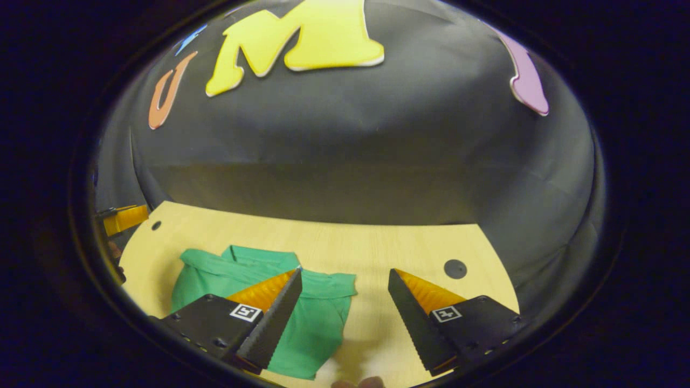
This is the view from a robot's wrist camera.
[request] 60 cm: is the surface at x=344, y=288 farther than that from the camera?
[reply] nope
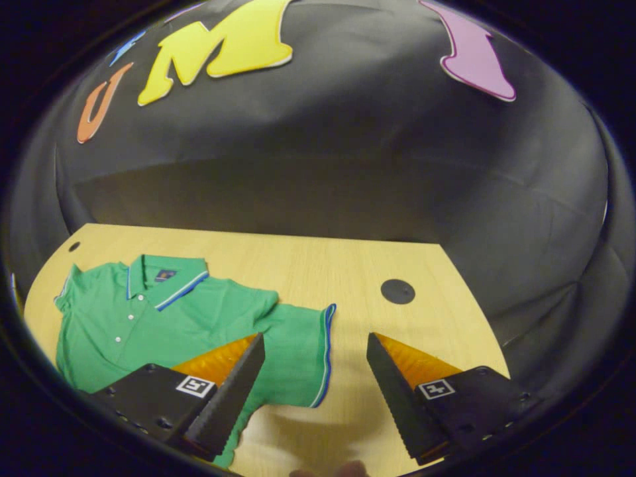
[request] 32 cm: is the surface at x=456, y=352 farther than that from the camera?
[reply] nope
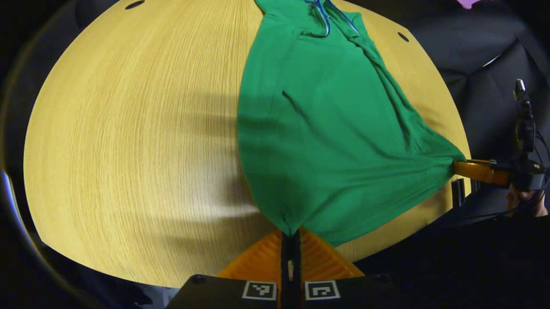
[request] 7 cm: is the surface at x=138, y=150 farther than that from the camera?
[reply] yep
